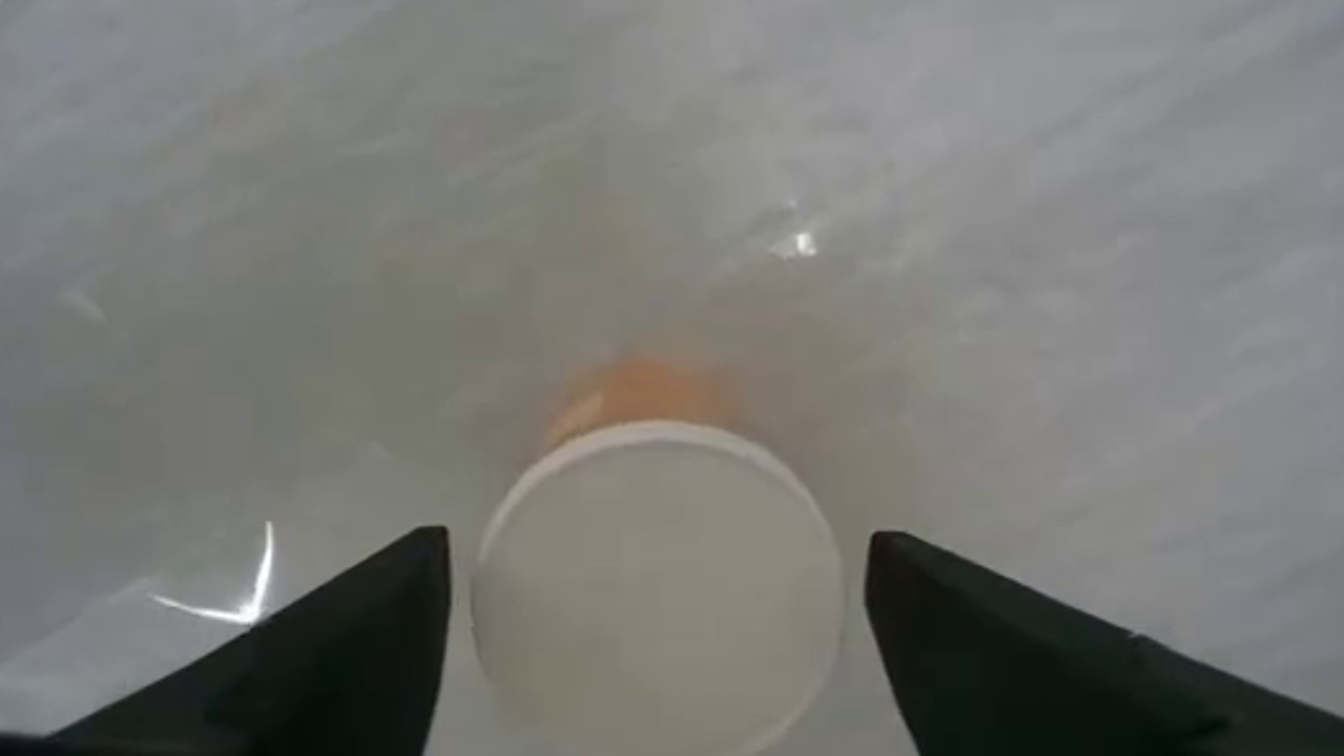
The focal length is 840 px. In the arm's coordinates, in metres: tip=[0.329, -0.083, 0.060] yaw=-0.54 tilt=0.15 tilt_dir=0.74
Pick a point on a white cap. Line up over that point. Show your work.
White cap: at (653, 623)
Where the gripper would land: (660, 551)
Offset right in the picture ≈ -0.001 m
Offset up in the picture ≈ -0.011 m
Picture right, in the arm's axes = (cos(yaw), sin(yaw)) = (cos(-0.54), sin(-0.54)) = (0.858, -0.514)
Picture up, in the arm's axes = (-sin(yaw), cos(yaw)) = (0.514, 0.858)
Move = offset right * picture right + offset up * picture up = -0.001 * (0.858, -0.514) + (-0.011) * (0.514, 0.858) = (-0.007, -0.009) m
New position = tip + move = (0.329, -0.083) + (-0.007, -0.009) = (0.322, -0.092) m
Length of the move = sqrt((-0.007)^2 + (-0.009)^2) = 0.011 m
Lined up to begin with (within 0.02 m)? 0.011 < 0.02, so yes
